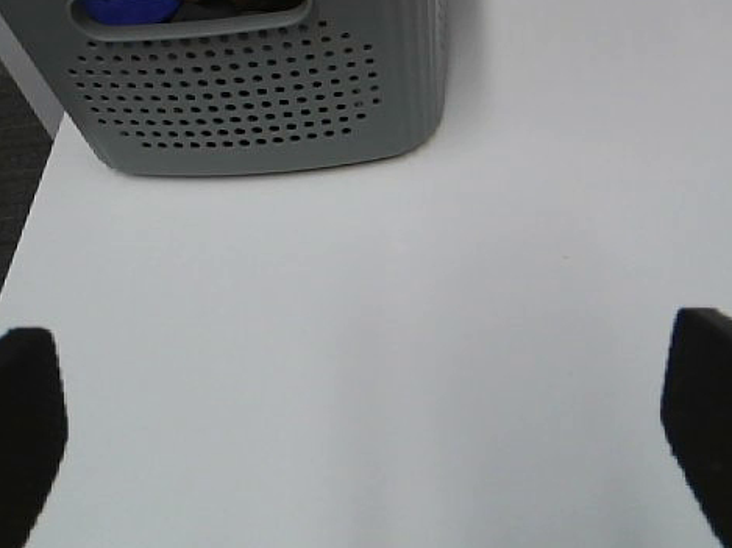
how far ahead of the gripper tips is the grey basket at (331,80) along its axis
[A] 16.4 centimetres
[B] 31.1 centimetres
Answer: B
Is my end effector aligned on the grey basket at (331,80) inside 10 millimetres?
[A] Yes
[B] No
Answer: B
